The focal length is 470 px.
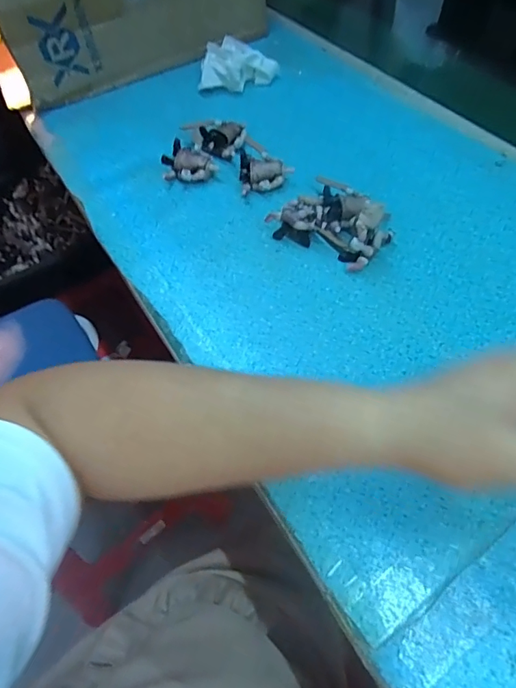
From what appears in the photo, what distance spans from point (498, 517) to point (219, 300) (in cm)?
28.1

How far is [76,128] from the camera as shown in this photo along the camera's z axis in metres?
0.62

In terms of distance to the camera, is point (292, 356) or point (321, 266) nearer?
point (292, 356)

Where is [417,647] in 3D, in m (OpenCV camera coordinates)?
(0.093, 0.177, 0.273)

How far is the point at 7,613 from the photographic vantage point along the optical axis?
0.19m

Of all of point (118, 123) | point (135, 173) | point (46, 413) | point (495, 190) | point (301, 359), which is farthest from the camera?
point (118, 123)

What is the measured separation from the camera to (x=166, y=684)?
36.6 centimetres

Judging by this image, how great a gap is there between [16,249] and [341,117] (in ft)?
2.07

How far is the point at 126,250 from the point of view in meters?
0.48

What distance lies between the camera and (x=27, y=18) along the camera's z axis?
55.3 cm

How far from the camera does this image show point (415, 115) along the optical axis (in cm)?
57.8

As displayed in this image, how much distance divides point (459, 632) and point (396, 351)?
198 mm

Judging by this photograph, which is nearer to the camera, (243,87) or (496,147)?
(496,147)

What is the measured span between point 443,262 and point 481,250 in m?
0.04

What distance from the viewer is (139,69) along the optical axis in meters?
0.66

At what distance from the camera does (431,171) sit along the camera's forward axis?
20.05 inches

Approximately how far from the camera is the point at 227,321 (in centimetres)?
42.3

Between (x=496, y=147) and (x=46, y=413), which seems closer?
(x=46, y=413)

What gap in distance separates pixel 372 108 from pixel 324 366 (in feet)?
1.29

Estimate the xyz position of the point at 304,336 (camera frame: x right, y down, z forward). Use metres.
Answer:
(0.041, -0.007, 0.406)

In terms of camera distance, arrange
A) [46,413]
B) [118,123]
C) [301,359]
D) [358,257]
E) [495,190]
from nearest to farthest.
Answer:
[46,413] → [301,359] → [358,257] → [495,190] → [118,123]

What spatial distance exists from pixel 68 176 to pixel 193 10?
0.980 ft

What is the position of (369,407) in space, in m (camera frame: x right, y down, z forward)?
(0.057, 0.033, 0.242)
